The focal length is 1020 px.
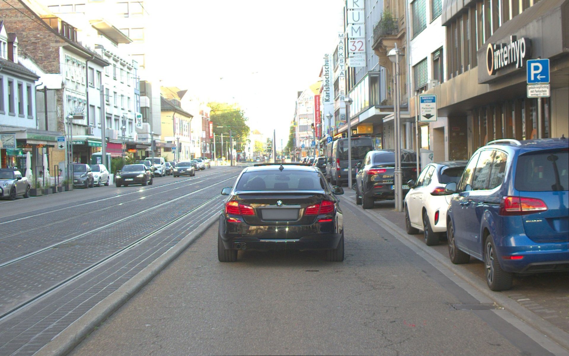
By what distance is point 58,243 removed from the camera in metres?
18.6

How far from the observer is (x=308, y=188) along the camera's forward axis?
14.2m

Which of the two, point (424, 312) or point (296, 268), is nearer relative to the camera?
point (424, 312)

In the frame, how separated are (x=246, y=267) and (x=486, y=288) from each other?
151 inches

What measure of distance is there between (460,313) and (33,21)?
70547 mm

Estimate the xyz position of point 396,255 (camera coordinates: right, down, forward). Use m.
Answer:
(1.81, 1.29, 16.19)

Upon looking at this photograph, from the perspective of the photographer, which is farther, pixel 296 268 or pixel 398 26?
pixel 398 26

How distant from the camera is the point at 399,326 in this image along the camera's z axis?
9.63m

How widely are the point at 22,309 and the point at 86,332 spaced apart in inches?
76.9

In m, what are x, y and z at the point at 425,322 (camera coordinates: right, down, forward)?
(1.39, 1.43, 9.88)

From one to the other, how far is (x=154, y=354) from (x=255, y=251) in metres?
6.23

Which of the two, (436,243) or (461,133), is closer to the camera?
(436,243)

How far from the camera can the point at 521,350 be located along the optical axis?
836 cm

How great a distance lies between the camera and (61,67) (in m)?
76.6

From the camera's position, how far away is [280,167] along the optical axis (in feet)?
51.1

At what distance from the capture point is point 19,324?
927cm

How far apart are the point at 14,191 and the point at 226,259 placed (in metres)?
33.2

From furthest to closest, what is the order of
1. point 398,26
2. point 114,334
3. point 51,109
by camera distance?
point 51,109 → point 398,26 → point 114,334

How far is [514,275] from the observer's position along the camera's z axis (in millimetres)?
11372

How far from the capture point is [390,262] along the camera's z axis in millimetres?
15209

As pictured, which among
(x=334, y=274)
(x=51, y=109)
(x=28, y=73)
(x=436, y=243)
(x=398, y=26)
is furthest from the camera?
(x=51, y=109)

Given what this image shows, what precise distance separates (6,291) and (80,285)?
87 centimetres

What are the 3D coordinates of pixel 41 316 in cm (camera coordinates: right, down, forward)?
(-232, 136, 978)
